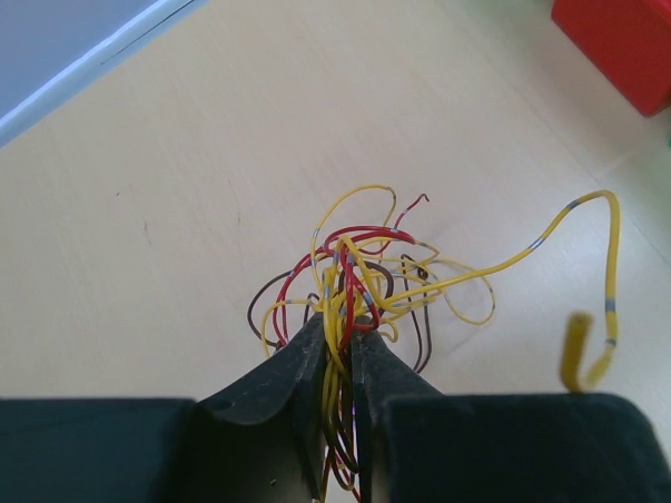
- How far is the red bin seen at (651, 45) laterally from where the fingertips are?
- 167 millimeters to the right.
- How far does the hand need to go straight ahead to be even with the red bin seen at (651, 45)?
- 165 millimeters.
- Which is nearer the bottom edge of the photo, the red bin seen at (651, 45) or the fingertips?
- The fingertips.
